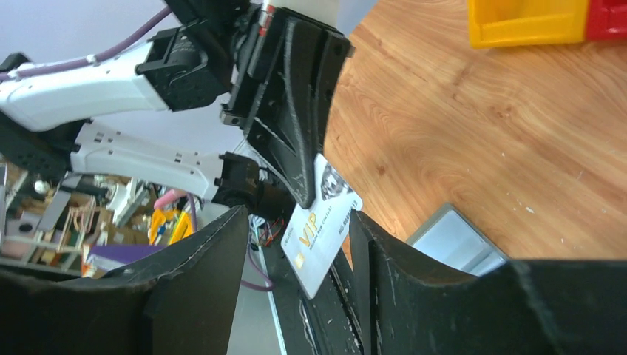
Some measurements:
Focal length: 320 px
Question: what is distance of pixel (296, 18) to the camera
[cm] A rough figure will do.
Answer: About 20 centimetres.

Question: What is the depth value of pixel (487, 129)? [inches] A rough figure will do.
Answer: About 15 inches.

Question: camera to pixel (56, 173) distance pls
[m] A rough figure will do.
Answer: 0.41 metres or so.

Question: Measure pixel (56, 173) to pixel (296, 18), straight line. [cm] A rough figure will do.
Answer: roughly 39 centimetres

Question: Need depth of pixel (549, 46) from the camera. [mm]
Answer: Roughly 362 millimetres from the viewpoint.

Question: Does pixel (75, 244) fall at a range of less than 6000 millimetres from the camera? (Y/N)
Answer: Y

